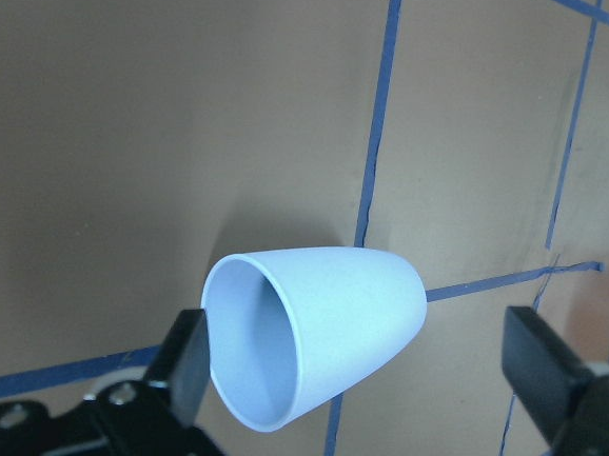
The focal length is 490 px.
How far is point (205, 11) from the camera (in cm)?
21.4
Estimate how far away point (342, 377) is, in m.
0.210
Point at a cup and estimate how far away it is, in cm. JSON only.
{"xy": [305, 321], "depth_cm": 19.1}
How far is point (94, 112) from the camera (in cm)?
19.3
